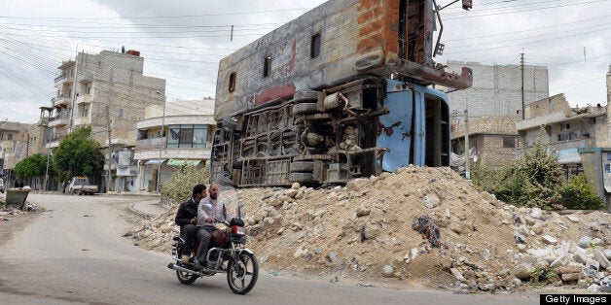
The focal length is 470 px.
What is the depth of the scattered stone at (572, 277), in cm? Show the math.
Opposite edges: (560, 278), (581, 276)
Physical size ≈ 33.8 cm
Size in the image = √((581 - 560)² + (278 - 276)²) = 21 px
Depth = focal length · physical size / size in the image = 470 · 33.8 / 21 = 756.5 cm
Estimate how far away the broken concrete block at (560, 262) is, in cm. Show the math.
Opposite edges: (549, 265), (568, 259)
Physical size ≈ 34.8 cm
Size in the image = √((568 - 549)² + (265 - 259)²) = 20 px
Depth = focal length · physical size / size in the image = 470 · 34.8 / 20 = 817.8 cm
